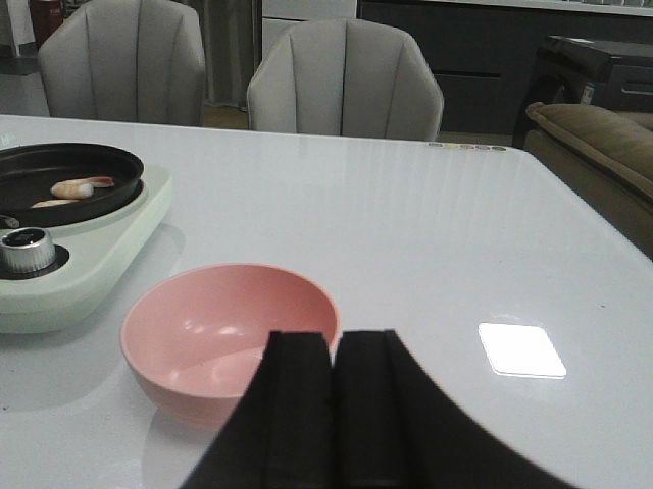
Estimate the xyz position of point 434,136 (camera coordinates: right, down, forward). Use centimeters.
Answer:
(27.1, -23.8, 123.4)

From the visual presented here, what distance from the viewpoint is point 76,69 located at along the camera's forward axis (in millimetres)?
1463

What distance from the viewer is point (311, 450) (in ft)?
0.245

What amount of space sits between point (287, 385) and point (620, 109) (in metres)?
1.977

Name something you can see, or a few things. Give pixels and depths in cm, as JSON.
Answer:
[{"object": "glossy pink bowl", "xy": [230, 337], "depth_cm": 36.6}]

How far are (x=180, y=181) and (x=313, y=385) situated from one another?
649 mm

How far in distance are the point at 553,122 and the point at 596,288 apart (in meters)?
1.203

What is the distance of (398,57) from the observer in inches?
50.49

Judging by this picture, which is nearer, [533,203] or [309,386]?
[309,386]

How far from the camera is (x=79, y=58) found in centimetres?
146.0

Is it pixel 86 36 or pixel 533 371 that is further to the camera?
pixel 86 36

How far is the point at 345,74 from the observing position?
134.4 centimetres

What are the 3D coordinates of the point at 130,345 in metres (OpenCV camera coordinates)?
(-0.119, 0.069, 0.310)

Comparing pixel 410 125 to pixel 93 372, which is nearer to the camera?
pixel 93 372

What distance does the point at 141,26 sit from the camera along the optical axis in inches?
57.25

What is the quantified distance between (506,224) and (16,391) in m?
0.547

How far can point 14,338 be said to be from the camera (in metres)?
0.379

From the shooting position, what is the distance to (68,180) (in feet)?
1.647
